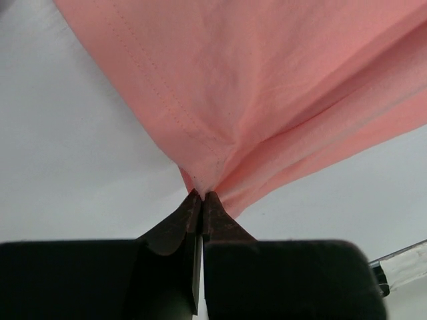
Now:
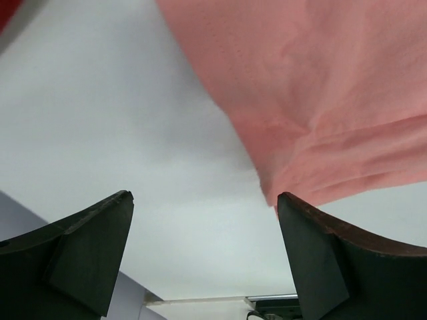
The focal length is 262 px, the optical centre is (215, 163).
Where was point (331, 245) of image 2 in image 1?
on the gripper
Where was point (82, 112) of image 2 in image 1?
[32, 141]
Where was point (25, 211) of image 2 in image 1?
out of view
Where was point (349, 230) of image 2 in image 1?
on the gripper
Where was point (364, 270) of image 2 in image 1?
on the gripper
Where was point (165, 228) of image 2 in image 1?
hidden
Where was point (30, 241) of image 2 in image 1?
on the gripper
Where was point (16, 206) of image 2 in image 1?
out of view
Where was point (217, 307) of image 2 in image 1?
out of view
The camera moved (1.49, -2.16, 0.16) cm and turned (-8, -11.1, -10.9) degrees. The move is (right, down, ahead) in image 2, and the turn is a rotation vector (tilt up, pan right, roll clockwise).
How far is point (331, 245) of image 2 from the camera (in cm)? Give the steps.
Match in image 1: it moves with the camera, so can't triangulate
Depth by eye ~ 7.9 cm
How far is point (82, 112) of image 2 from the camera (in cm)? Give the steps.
Match in image 1: (32, 141)
Lens distortion: small
Without the rotation = (32, 141) rotated by (8, 11.1, 10.9) degrees = (105, 80)
Parallax in y = 80 - 112 = -32 px
Pixels from centre = 80 - 163 = -83 px
Depth = (focal length * move down - pixels from centre * move ahead) / parallax = (262 * (-2.16) - (-83) * 0.16) / (-32) = (-565.92 - (-13.28)) / (-32) = -552.64 / (-32) = 17.3 cm
